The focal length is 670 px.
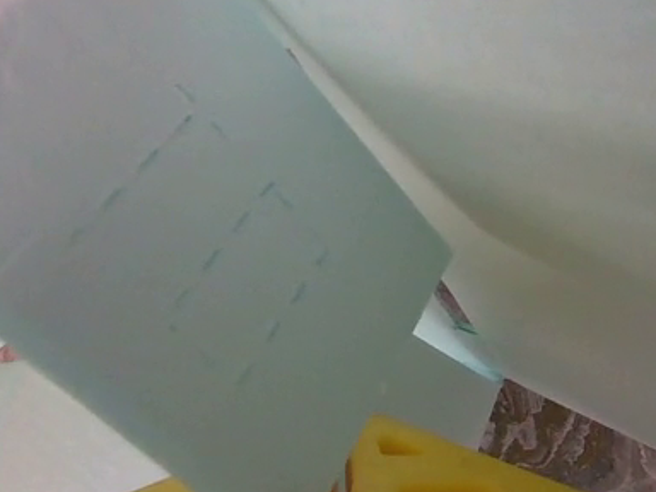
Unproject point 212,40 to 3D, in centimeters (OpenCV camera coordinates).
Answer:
(-1.0, -1.8, 5.8)

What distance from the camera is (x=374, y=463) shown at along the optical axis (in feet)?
0.254

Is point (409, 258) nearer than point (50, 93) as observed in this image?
No

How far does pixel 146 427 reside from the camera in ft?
0.180

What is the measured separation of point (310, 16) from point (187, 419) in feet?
0.122

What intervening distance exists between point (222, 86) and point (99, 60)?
0.036ft

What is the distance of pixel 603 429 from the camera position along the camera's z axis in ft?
0.572

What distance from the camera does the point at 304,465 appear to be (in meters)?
0.064

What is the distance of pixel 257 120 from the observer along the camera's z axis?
0.200 ft

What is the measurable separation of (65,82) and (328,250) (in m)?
0.028

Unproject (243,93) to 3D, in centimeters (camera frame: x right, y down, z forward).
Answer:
(-0.8, -1.4, 6.0)

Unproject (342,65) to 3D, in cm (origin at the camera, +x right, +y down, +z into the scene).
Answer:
(0.1, -1.8, 6.5)

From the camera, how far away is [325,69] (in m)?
0.067

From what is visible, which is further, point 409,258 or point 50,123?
point 409,258

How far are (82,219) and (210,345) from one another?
0.050 ft

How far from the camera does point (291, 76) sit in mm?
63

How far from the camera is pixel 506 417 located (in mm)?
188

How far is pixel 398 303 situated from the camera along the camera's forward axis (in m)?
0.071
